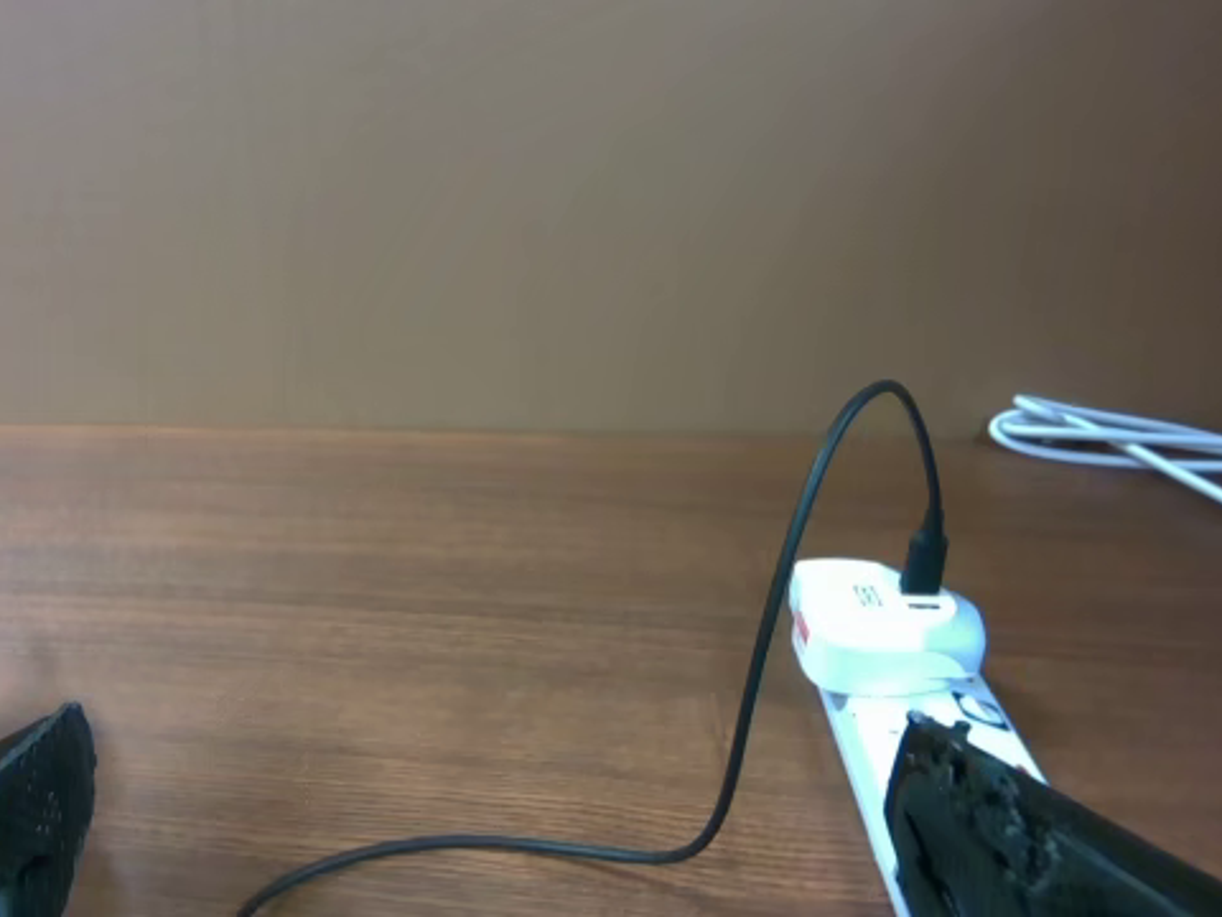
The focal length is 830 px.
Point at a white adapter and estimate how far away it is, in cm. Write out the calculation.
Pixel: (889, 645)
Endpoints: (793, 626), (981, 626)
Size in pixels = 981 - 793 = 188 px
Physical size: about 7.3 cm
Distance = focal length * physical size / size in pixels = 830 * 7.3 / 188 = 32.2 cm
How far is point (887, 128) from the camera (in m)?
0.535
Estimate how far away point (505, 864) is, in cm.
29.7
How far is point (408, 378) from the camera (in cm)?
63.8
